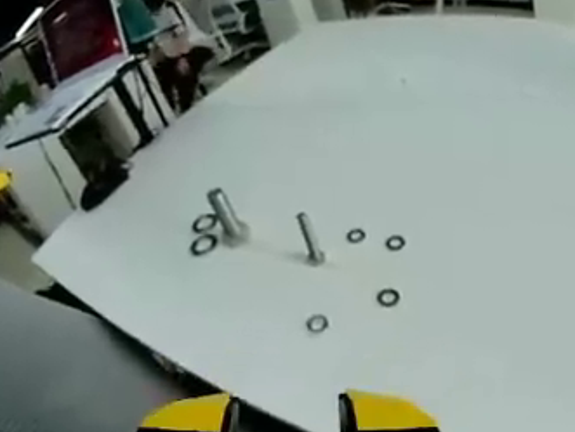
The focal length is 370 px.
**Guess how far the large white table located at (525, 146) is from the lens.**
Roughly 401 mm from the viewpoint.

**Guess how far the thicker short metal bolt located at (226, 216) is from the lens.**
Roughly 397 mm from the viewpoint.

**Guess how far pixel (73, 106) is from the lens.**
Roughly 617 mm from the viewpoint.

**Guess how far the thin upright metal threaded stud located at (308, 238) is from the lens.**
Roughly 340 mm from the viewpoint.

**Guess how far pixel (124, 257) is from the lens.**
Roughly 468 mm from the viewpoint.

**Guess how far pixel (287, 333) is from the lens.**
Roughly 307 mm from the viewpoint.

